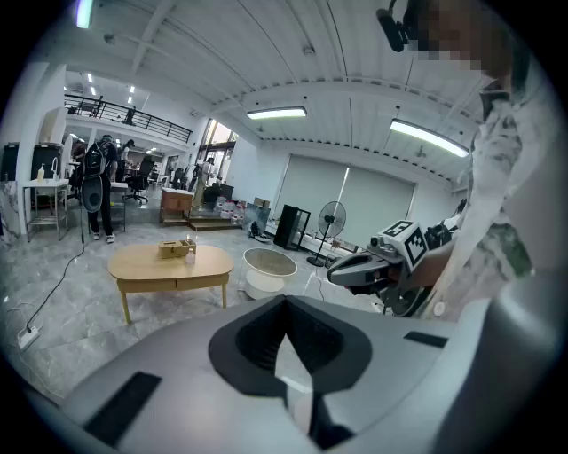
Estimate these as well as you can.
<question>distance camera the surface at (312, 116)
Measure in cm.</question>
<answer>222</answer>
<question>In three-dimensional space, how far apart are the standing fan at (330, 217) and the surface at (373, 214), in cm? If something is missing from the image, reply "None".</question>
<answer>129</answer>
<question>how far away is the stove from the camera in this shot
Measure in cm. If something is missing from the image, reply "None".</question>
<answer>None</answer>
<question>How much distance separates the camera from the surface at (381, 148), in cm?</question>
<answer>242</answer>
